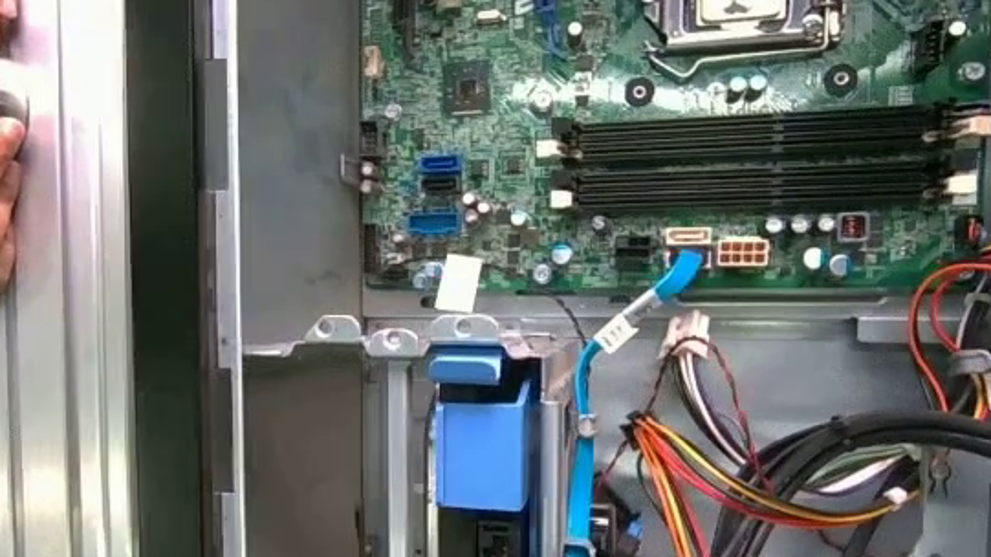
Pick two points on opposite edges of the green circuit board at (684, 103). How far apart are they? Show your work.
Physical span: about 24.1 cm
Endpoints: (363, 103), (988, 103)
Span in the image = 988 - 363 = 625 px
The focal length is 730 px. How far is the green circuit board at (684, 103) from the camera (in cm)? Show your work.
Distance from the camera = focal length * physical span / span in the image = 730 * 24.1 / 625 = 28.1 cm
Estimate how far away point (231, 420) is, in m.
0.184
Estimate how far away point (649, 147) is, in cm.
29.1
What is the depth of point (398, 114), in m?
0.321
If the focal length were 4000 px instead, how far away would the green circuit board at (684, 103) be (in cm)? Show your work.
Distance from the camera = focal length * physical span / span in the image = 4000 * 24.1 / 625 = 154.2 cm
